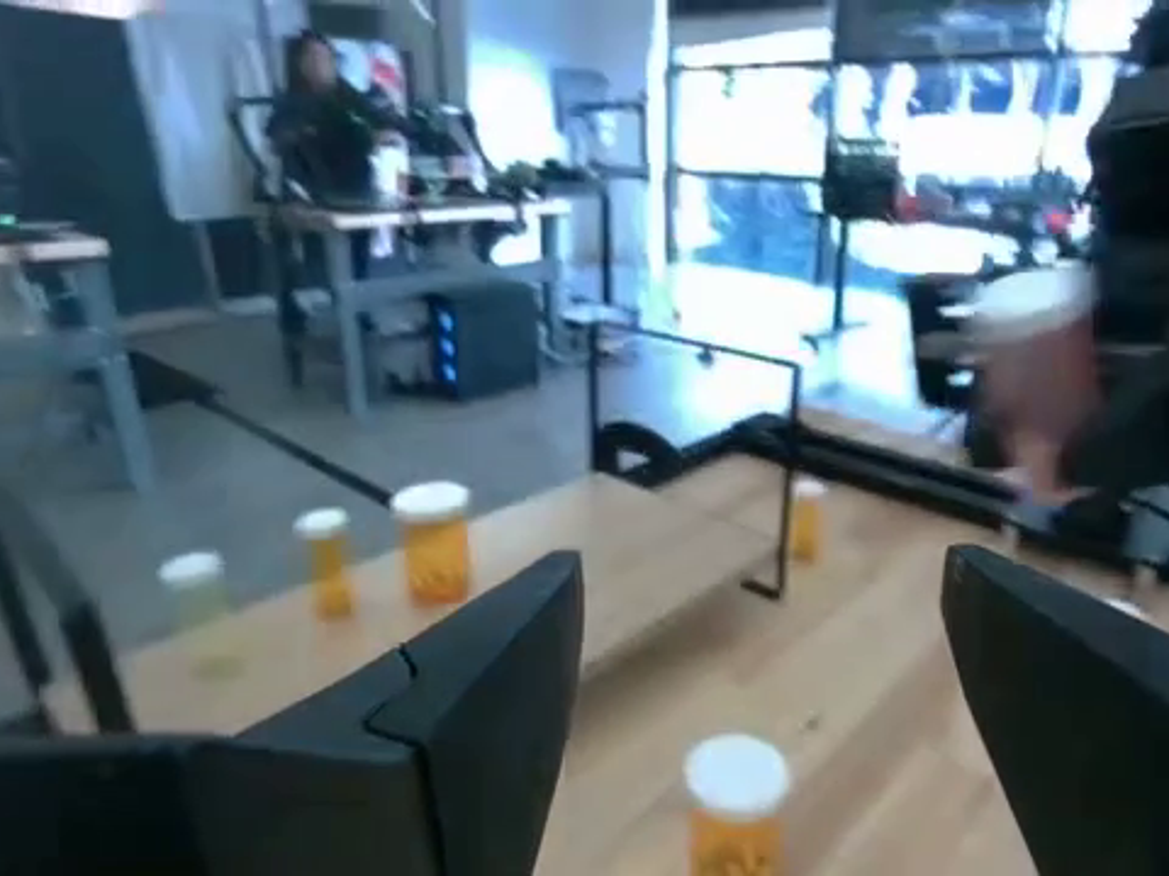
Across, is the white cap near (739,770) bigger than 3 centimetres?
=> yes
Say the depth of the white cap near (739,770). In centimetres, please. Reply in plain English.
=> Depth: 34.1 centimetres.
